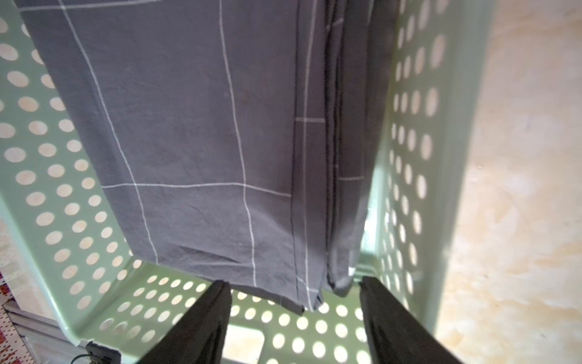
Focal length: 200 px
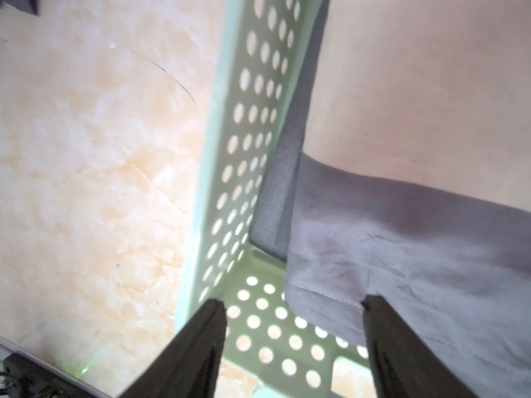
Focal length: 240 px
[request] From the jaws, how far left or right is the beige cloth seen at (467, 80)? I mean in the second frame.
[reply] 2.9 in to the right.
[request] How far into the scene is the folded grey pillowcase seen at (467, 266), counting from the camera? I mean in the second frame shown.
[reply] About 4.5 in.
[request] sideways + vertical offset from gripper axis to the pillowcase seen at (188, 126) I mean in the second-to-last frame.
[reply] 2.5 in to the left / 2.3 in up.
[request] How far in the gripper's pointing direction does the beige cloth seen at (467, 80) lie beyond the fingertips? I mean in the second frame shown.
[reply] About 1.8 in.
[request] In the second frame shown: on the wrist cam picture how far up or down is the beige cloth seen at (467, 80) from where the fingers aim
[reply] 3.1 in up.
